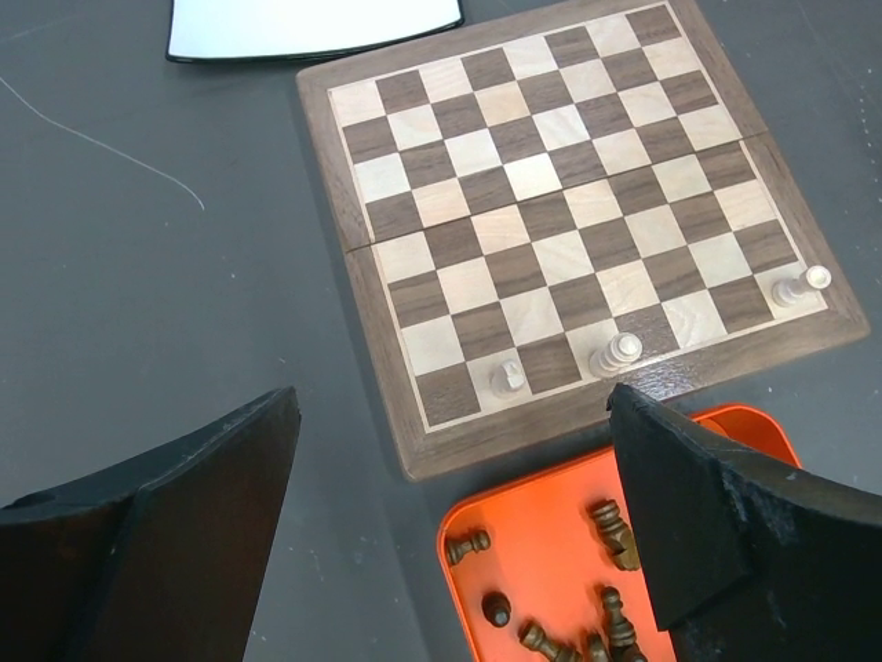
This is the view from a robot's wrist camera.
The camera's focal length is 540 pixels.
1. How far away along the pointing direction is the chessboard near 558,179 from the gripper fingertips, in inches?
Approximately 8.5 in.
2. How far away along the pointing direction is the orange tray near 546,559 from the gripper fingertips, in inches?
Approximately 0.7 in.
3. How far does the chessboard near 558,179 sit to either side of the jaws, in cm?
6.8 cm right.
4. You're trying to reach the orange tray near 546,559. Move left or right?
Right.
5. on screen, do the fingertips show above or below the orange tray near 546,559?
Above.
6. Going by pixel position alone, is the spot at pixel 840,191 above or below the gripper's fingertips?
Above.
